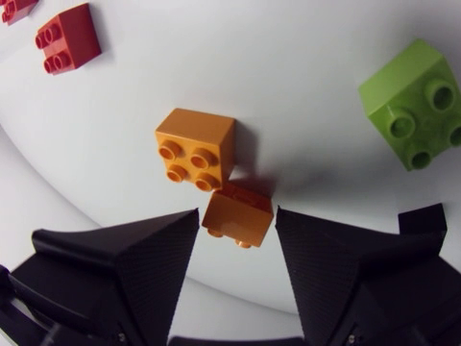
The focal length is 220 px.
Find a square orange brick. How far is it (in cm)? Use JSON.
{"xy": [195, 147], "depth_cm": 8.9}
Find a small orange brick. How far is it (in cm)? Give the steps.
Pixel: (238, 220)
Endpoints: (209, 203), (269, 226)
Size in the image = √((269 - 209)² + (226 - 203)²) = 64 px
Real size ≈ 3.8 cm
Distance = focal length · real size / size in the image = 220 · 3.8 / 64 = 13.1 cm
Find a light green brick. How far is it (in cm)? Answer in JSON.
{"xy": [416, 104], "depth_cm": 4.4}
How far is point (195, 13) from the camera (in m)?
0.067
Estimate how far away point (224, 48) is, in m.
0.074
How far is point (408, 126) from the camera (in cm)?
4.8
